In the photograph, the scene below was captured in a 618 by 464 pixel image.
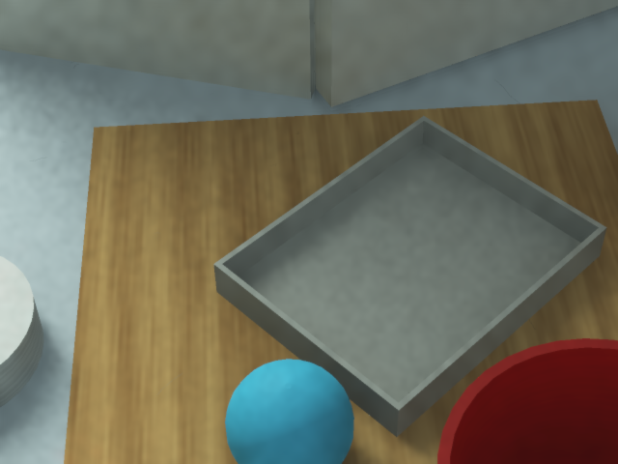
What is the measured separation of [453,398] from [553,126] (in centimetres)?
14.7

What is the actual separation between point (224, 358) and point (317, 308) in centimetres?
3.8

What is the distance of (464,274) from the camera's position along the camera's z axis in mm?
418

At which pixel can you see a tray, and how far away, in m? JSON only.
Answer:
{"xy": [408, 269], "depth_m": 0.420}

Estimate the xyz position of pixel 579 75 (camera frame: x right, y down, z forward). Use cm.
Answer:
(11.9, -6.8, 50.2)

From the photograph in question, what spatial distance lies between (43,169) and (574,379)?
0.25 meters

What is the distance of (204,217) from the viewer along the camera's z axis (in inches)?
17.47

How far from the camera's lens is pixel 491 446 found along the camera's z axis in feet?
1.00

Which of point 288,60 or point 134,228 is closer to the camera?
point 134,228

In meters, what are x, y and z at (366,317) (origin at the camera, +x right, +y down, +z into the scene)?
(0.020, 0.030, 0.405)

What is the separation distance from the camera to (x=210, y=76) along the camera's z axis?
0.50 meters

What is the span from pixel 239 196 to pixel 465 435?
0.19 meters

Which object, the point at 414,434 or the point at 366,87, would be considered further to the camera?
the point at 366,87

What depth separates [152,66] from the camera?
0.50 m

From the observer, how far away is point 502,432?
30.5 centimetres

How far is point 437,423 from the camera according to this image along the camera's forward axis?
0.38 meters

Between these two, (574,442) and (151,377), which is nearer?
(574,442)

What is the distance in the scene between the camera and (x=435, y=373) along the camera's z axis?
37.3 centimetres
